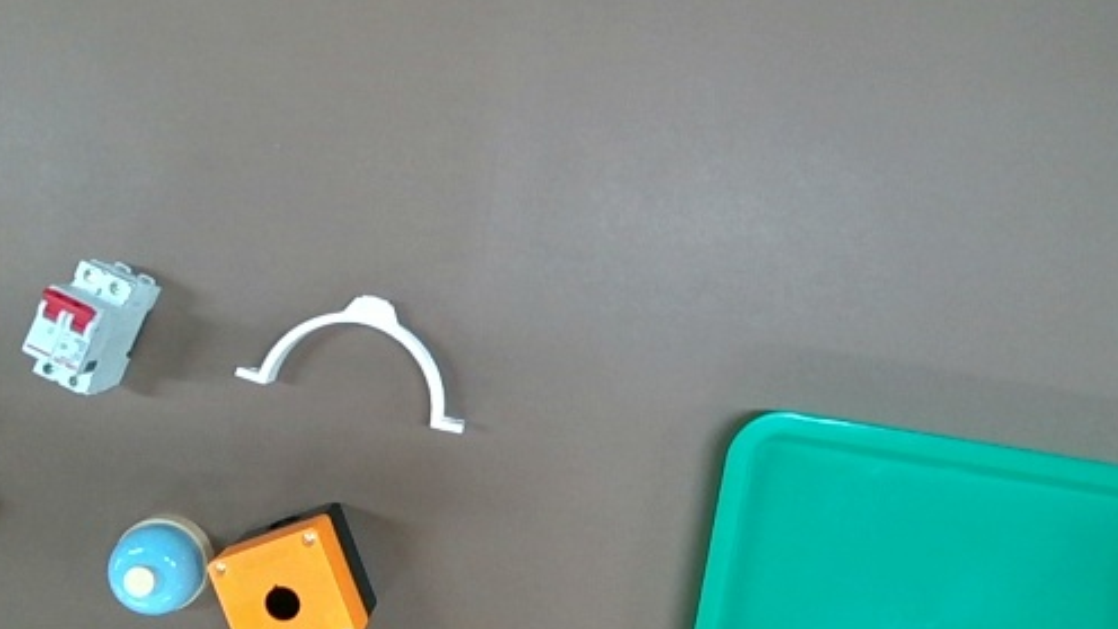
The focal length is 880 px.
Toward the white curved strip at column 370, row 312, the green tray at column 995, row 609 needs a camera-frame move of 42 cm to the left, 20 cm up and 3 cm back.
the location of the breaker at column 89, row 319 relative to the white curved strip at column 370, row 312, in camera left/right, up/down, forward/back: 16 cm to the left, 1 cm down and 5 cm back
